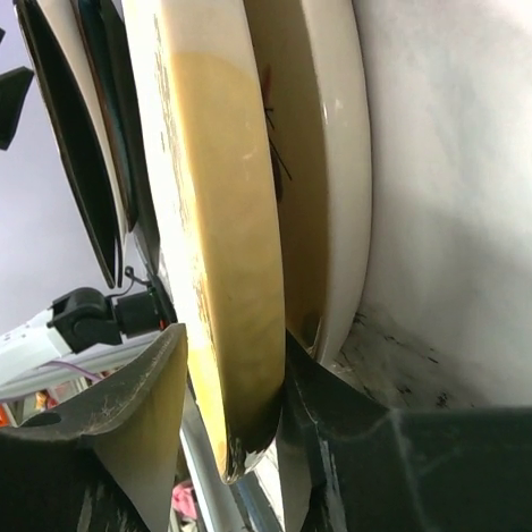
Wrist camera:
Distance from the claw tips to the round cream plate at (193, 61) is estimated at 9.3 centimetres.
